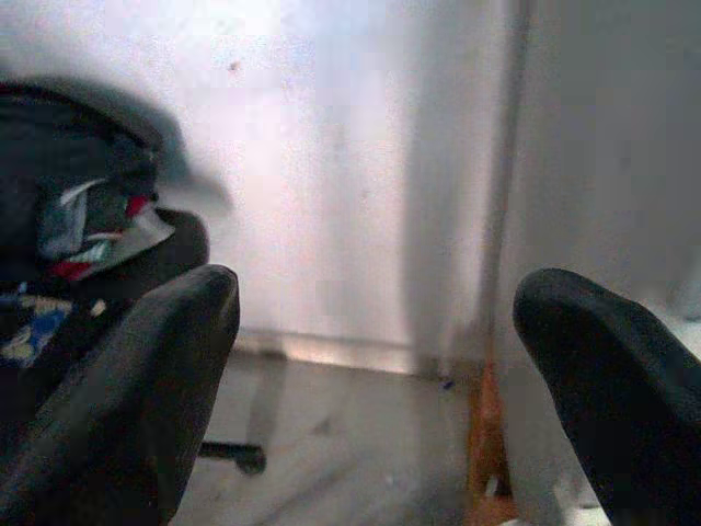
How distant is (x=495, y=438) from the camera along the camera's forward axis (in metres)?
0.72

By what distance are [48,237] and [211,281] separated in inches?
21.87

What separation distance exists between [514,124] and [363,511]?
27.05 inches

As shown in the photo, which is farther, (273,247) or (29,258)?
(273,247)

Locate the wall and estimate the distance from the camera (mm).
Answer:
[352,163], 689 mm

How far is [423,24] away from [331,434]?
0.73m

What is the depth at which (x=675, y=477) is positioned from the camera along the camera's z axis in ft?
0.19

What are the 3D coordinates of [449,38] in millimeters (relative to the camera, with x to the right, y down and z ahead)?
(121, -280, 553)

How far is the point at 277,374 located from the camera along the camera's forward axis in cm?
100.3

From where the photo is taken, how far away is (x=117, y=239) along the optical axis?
1.923ft

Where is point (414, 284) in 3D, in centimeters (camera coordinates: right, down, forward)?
(11.4, 3.7, 81.6)

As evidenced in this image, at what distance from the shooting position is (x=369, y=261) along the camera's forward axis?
80.4cm

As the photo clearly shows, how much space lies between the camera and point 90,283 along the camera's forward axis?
1.788ft

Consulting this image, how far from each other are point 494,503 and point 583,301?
626mm

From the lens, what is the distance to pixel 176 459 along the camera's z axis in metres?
0.07

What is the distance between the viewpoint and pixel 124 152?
23.68 inches

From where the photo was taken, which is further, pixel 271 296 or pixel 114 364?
pixel 271 296
